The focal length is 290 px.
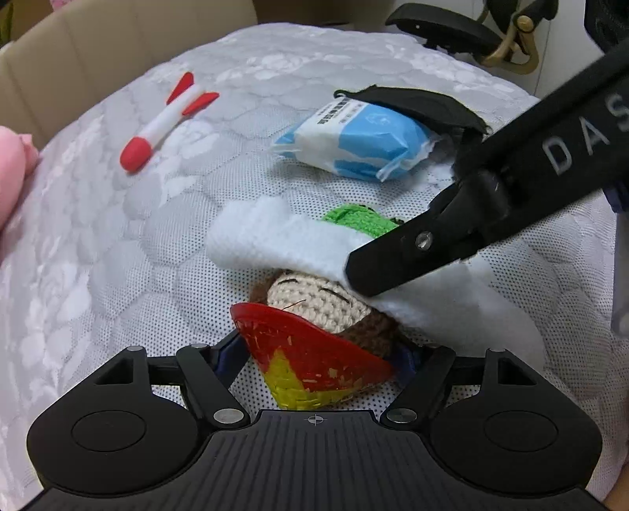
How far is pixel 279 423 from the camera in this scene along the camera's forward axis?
0.060 metres

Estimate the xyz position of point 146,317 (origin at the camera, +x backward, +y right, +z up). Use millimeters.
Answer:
(-180, -118, -40)

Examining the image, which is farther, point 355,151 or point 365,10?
point 365,10

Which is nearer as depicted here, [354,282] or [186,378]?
[186,378]

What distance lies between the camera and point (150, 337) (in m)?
0.171

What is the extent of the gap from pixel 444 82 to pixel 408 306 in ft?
1.165

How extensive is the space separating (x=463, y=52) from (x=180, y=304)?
1.039 meters

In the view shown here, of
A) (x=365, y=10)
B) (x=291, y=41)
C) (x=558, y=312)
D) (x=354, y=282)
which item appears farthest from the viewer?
(x=365, y=10)

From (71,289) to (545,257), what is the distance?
393 millimetres

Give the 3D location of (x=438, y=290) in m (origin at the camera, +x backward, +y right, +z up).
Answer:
(-0.104, 0.047, -0.011)

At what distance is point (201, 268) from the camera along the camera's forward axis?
0.643 feet

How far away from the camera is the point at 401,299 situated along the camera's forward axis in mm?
104

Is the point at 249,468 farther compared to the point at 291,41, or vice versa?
the point at 291,41

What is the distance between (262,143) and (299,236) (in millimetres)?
184

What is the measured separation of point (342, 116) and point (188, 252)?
153mm

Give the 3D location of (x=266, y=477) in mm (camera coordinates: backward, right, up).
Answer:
(-44, -9, -41)

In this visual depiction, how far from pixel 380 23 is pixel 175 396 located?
5.767 feet

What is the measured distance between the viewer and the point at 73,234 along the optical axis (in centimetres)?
24.1

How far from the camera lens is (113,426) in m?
0.048

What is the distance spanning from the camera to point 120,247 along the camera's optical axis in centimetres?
21.8

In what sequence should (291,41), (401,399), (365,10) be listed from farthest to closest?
(365,10) → (291,41) → (401,399)

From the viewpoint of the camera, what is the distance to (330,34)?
47.5 centimetres

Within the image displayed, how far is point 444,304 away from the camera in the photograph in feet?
0.342
